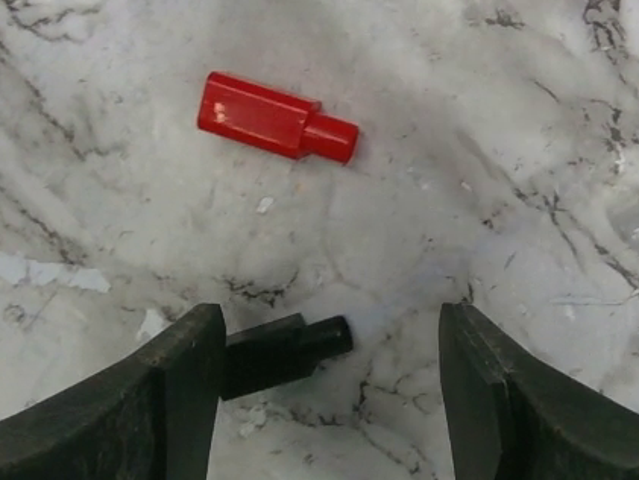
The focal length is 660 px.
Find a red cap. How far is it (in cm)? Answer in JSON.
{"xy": [257, 116], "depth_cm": 14.0}
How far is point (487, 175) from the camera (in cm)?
14.7
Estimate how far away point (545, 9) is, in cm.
13.8
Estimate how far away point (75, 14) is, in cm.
15.2
